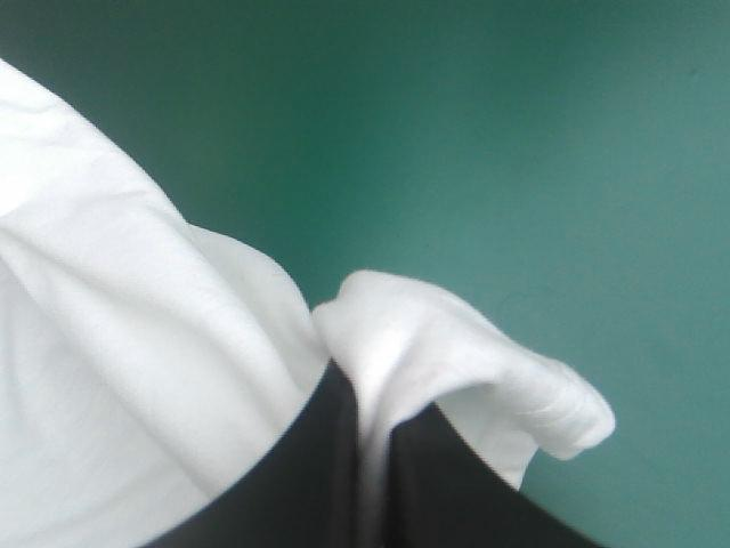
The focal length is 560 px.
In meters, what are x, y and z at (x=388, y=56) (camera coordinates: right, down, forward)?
(0.015, -0.114, 0.340)

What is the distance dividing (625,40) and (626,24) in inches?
0.46

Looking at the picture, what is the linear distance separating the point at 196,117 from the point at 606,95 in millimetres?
234

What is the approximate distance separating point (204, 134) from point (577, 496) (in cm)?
26.8

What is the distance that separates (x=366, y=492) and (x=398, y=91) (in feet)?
0.887

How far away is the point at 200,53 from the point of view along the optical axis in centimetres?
35.9

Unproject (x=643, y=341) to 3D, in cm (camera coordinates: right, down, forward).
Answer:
(12.7, 4.3, 25.8)

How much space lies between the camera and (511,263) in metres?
0.280

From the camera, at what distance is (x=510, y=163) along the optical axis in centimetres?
30.2

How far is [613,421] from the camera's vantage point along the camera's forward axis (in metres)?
0.245

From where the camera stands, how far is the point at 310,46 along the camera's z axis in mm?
350

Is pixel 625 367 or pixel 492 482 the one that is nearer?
pixel 492 482

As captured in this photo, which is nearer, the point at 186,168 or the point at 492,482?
the point at 492,482

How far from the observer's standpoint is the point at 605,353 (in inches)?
10.16

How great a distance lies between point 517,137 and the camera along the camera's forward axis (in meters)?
0.307

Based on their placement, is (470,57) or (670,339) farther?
(470,57)

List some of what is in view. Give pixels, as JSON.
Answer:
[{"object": "T-shirt", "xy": [114, 343]}]

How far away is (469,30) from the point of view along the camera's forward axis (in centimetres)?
34.0
